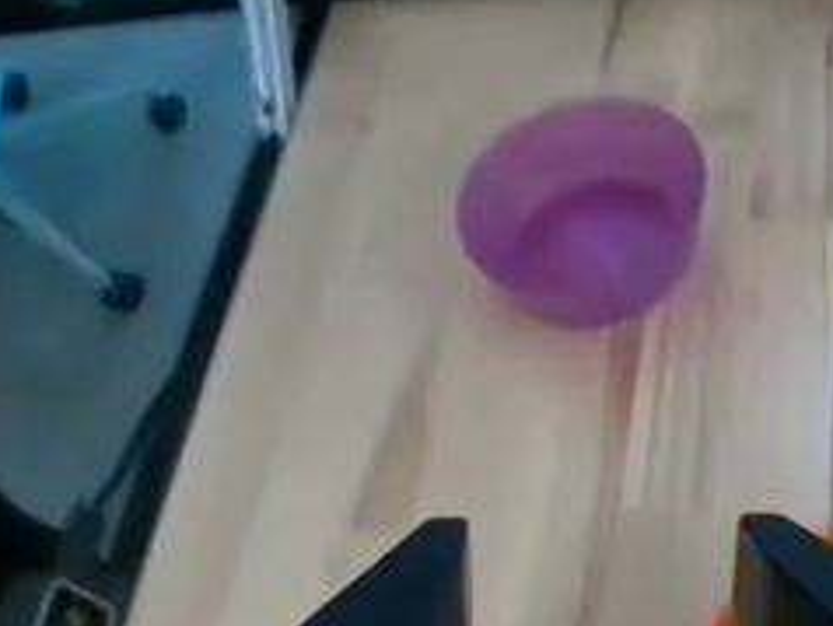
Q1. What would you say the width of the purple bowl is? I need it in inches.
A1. 4.6 inches

